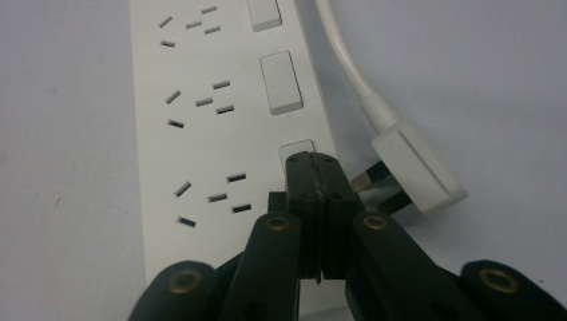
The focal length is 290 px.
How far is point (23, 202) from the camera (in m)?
0.159
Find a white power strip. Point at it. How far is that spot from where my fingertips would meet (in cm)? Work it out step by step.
Where the fingertips would meet: pixel (305, 182), depth ≈ 11.2 cm
White power strip: pixel (221, 123), depth ≈ 12.6 cm
Ahead = object depth - fingertip depth = 12.6 - 11.2 = 1.4 cm
Right of the fingertips ≈ -3.5 cm
Down from the fingertips ≈ -2.4 cm
Total distance = √(ahead² + right² + down²) = √(1.4² + (-3.5)² + (-2.4)²) = 4.5 cm
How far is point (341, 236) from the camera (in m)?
0.075
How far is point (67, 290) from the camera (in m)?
0.141
